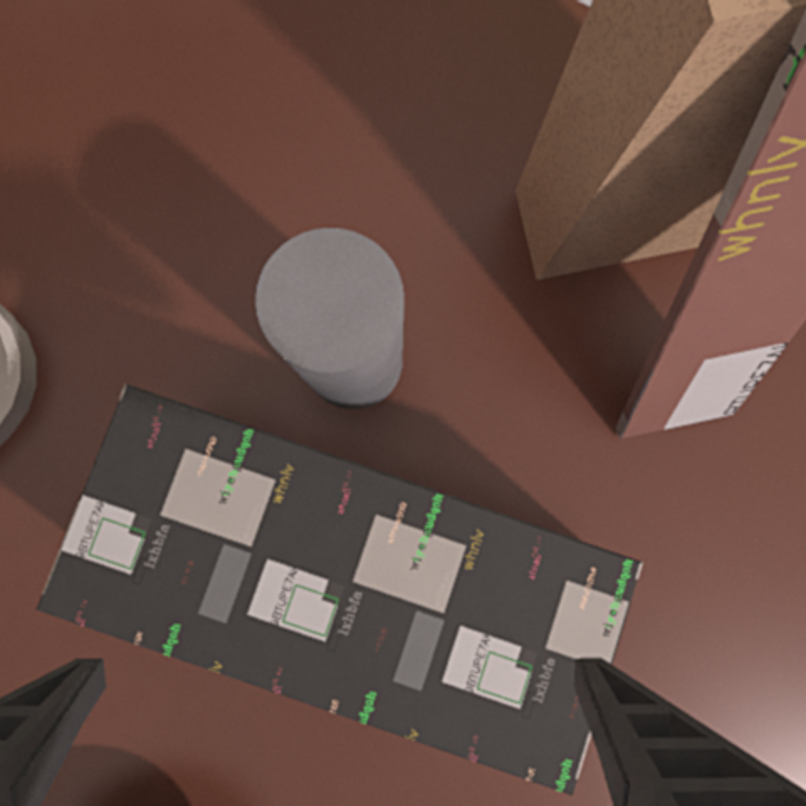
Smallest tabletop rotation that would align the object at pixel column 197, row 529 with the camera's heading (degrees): 74
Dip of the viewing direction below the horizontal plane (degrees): 84
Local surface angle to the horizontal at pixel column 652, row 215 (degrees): 90
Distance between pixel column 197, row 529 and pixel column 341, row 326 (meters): 0.07
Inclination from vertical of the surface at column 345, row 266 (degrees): 90
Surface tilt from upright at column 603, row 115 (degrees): 0
